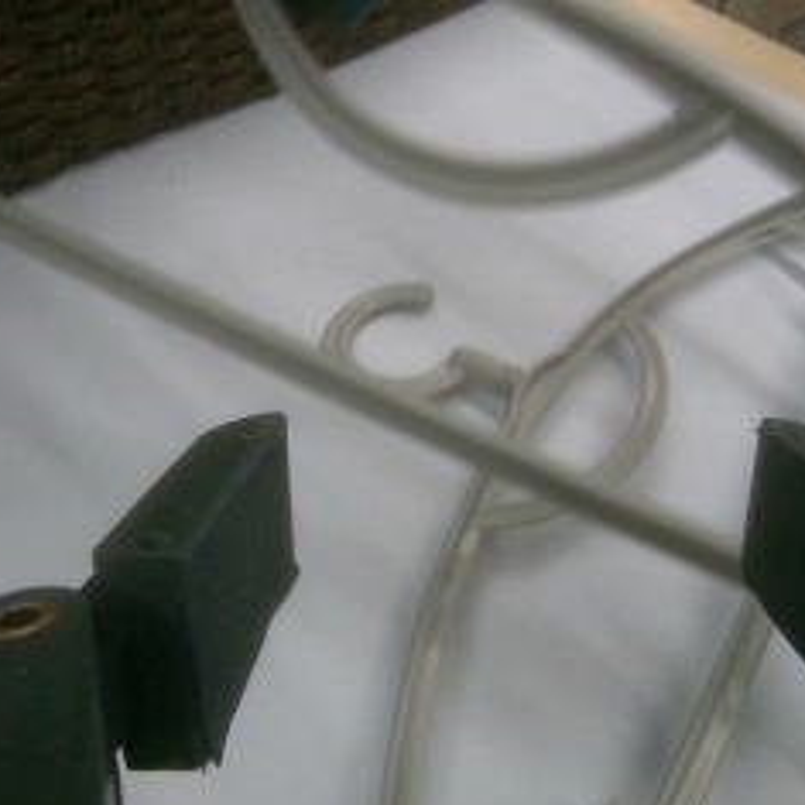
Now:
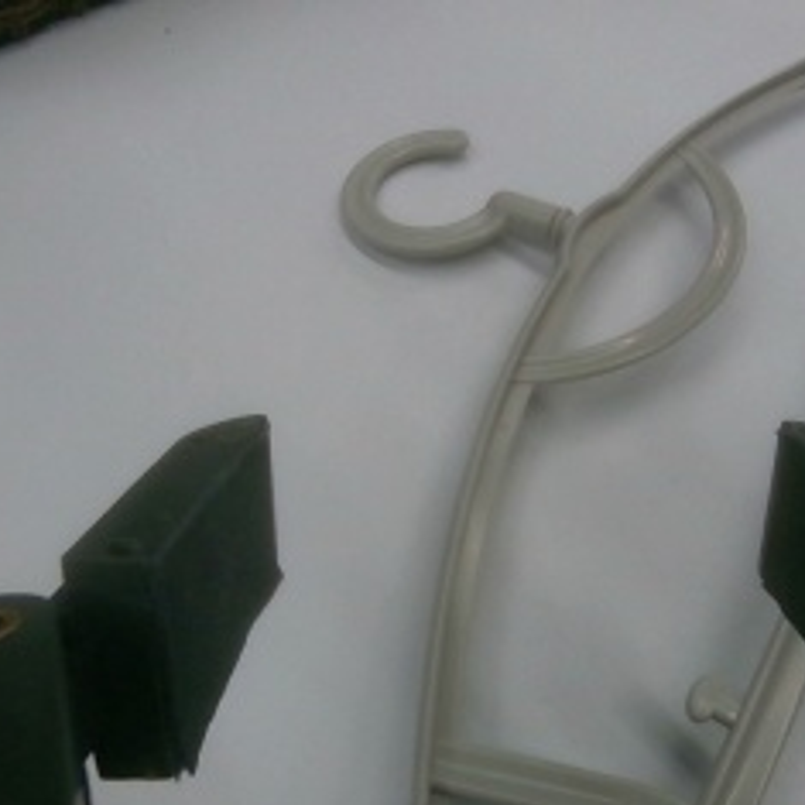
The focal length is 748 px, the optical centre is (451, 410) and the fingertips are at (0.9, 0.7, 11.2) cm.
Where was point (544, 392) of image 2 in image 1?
[491, 538]
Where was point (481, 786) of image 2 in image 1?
out of view
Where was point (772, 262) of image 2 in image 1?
[694, 412]
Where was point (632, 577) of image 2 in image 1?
[563, 704]
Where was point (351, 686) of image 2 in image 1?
[317, 801]
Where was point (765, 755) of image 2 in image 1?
out of view
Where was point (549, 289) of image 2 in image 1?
[503, 435]
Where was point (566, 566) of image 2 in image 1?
[508, 695]
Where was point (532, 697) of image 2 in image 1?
out of view
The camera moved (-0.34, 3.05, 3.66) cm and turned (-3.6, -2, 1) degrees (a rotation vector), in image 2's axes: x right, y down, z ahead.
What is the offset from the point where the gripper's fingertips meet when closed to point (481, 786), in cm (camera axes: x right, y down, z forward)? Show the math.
Same point in image 1: out of view, so can't triangulate
Depth by eye: about 15.4 cm
Right of the camera = (x - centre x) * depth / focal length = (481 - 451) * 15.4 / 748 = 0.6 cm
Down from the camera = (y - centre y) * depth / focal length = (786 - 410) * 15.4 / 748 = 7.7 cm
Offset = (right, down, depth) - fingertips = (0.6, 7.7, 15.4) - (0.9, 0.7, 11.2) = (-0.3, 7.0, 4.2) cm
Between the fingers? no
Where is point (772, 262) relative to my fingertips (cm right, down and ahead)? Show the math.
Same point in image 1: (694, 412)
Lens distortion: small
Without the rotation = (694, 412) rotated by (3.6, 2, -1) degrees = (723, 360)
Parallax in y = 360 - 262 = 98 px
Pixels from centre = 360 - 410 = -50 px
Depth = (focal length * move down - pixels from centre * move ahead) / parallax = (748 * 3.05 - (-50) * 3.66) / 98 = (2281.4 - (-183)) / 98 = 2464.4 / 98 = 25.1 cm
Right of the camera = (x - centre x) * depth / focal length = (772 - 451) * 25.1 / 748 = 10.8 cm
Down from the camera = (y - centre y) * depth / focal length = (262 - 410) * 25.1 / 748 = -5.0 cm
Offset = (right, down, depth) - fingertips = (10.8, -5.0, 25.1) - (0.9, 0.7, 11.2) = (9.9, -5.7, 13.9) cm
Between the fingers? no
